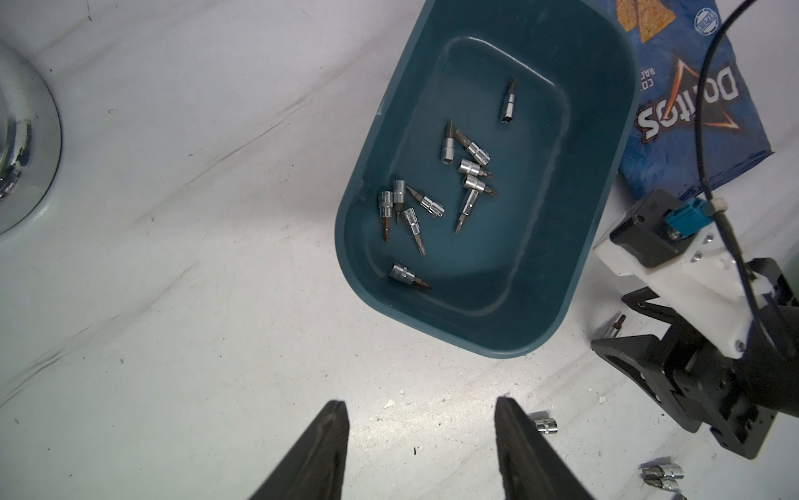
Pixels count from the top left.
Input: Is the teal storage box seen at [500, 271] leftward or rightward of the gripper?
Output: right
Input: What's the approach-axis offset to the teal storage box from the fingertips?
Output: 15.2cm
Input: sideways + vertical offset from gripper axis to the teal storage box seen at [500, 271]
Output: right: 8.2cm, then down: 4.1cm
